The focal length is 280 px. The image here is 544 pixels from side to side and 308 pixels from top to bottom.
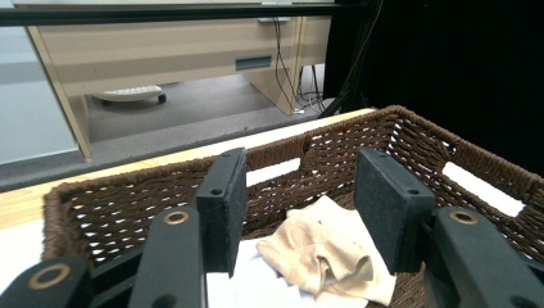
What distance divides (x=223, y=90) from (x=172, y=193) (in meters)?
1.956

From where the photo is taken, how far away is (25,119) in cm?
114.9

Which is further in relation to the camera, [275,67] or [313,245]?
[275,67]

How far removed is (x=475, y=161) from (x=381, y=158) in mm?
266

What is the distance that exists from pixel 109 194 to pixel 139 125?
1.583 m

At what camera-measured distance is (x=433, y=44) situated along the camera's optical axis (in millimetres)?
1265

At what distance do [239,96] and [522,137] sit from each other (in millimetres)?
1595

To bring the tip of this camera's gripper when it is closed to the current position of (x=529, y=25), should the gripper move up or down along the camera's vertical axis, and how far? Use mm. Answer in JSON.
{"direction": "up", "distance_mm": 450}

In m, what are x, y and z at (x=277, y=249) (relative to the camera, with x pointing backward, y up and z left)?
(-0.281, -0.096, -0.005)

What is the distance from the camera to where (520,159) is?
106.2cm

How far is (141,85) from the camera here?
1328 millimetres

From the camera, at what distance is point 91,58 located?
3.827ft

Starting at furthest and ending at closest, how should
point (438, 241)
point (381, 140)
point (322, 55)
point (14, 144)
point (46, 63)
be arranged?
point (322, 55)
point (14, 144)
point (46, 63)
point (381, 140)
point (438, 241)

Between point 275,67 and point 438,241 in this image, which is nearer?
point 438,241

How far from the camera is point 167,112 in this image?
1.791 metres

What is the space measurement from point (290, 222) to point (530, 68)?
1177mm

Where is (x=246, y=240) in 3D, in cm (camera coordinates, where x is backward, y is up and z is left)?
(-30.8, -9.6, 2.8)

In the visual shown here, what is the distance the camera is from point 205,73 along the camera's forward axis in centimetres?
144.7

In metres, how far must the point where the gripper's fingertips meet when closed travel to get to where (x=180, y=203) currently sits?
0.185

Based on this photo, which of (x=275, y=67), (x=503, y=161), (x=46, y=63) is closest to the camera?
(x=503, y=161)

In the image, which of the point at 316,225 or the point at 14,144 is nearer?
the point at 316,225

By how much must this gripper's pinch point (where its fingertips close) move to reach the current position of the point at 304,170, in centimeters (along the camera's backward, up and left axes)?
(-21.5, -1.1, -2.8)

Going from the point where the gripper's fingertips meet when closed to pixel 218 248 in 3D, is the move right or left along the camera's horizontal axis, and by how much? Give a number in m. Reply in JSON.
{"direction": "left", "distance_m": 0.024}

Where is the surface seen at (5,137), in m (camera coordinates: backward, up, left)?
(-1.155, 0.068, 1.113)

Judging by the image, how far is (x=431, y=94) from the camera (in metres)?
1.323

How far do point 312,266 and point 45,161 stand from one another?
4.900ft

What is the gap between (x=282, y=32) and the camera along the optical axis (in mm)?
1514
